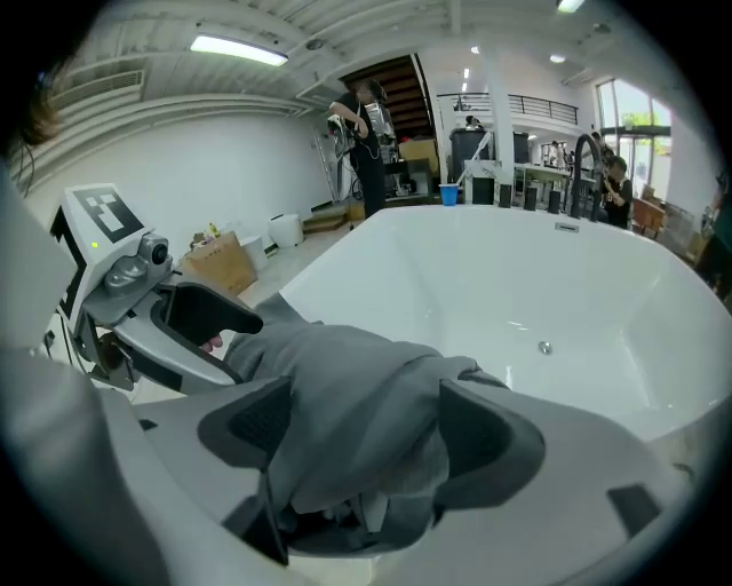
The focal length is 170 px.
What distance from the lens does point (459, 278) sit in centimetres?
64.5

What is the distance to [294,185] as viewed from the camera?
2.924 metres

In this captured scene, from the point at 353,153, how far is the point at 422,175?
5.141ft

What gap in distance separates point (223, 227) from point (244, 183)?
815 mm

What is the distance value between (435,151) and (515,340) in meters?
2.641

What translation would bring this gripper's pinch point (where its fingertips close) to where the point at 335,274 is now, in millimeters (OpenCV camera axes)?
(-55, -103, 279)

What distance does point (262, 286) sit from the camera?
1715 millimetres

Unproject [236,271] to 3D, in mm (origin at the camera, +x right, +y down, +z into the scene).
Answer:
(-1364, -262, 1597)

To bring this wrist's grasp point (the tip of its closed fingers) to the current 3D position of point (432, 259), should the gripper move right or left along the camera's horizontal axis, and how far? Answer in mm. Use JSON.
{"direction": "right", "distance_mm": 288}

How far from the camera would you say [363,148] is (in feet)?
4.196

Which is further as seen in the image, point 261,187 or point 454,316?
point 261,187

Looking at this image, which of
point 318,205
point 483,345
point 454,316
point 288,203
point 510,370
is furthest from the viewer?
point 318,205

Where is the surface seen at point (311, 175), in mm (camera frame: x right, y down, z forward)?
(-1135, -2666, 3264)

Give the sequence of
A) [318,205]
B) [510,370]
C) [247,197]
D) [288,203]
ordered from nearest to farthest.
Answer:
[510,370] → [247,197] → [288,203] → [318,205]

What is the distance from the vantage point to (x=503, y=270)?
549mm

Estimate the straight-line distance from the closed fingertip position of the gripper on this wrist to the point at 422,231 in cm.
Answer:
64.3

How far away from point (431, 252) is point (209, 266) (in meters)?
1.894

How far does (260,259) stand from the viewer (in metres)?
2.054

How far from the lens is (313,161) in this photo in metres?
3.233

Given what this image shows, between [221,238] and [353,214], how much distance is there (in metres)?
2.233

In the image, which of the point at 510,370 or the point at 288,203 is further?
the point at 288,203

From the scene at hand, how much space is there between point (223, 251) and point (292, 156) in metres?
2.634

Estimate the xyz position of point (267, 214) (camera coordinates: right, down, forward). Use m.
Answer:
(-1.625, -1.383, 2.534)

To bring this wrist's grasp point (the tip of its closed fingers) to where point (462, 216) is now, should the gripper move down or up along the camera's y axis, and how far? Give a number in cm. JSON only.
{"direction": "up", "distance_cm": 33.8}

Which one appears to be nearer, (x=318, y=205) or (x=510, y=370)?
(x=510, y=370)

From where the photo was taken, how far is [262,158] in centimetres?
219.3

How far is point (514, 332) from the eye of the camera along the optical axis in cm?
56.4
